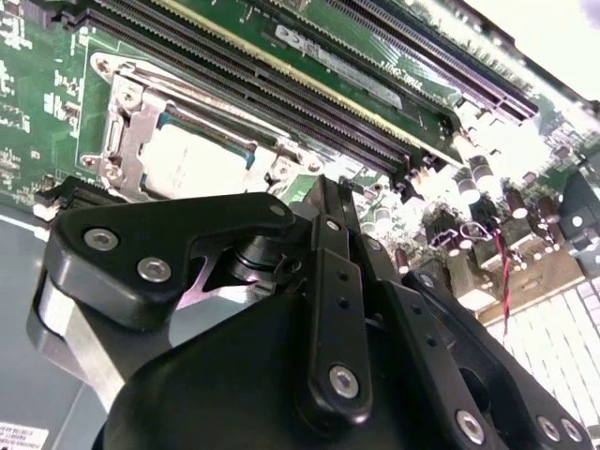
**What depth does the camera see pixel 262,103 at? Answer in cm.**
14.5 centimetres.

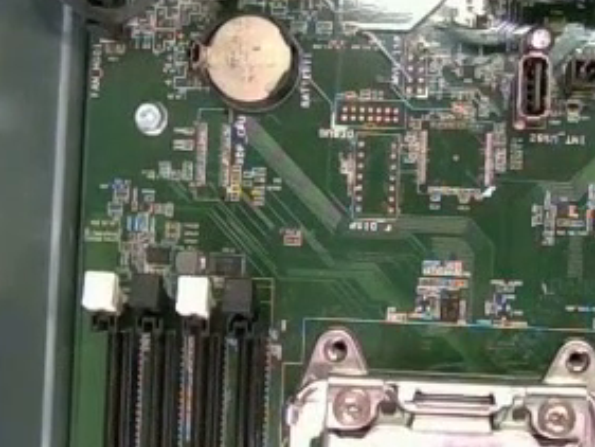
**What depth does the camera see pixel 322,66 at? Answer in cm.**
19.9 centimetres.

